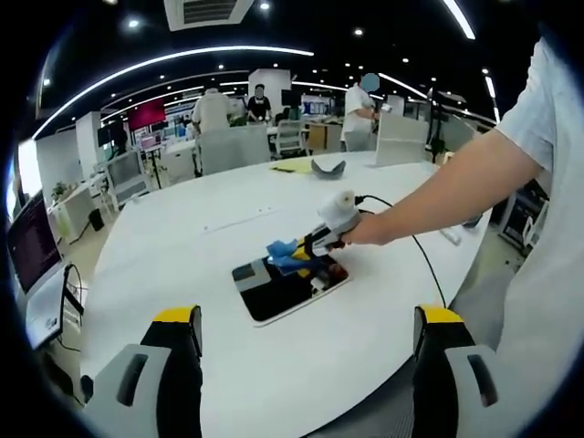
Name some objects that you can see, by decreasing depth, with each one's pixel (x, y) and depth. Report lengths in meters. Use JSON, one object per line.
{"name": "computer monitor", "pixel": [292, 99], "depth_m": 3.471}
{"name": "white office chair", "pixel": [288, 138], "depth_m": 2.993}
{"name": "white office chair", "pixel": [401, 140], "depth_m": 1.185}
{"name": "yellow paper", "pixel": [301, 165], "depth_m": 1.127}
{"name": "white office chair", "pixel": [227, 149], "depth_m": 1.087}
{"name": "gray curved object", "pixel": [336, 172], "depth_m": 0.944}
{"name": "blue cloth", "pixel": [281, 253], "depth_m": 0.448}

